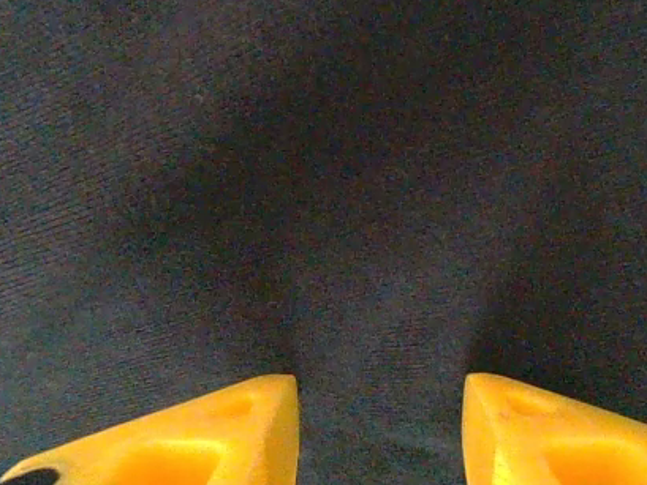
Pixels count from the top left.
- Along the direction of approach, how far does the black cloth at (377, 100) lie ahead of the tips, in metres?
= 0.008
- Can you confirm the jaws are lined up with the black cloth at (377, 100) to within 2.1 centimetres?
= no
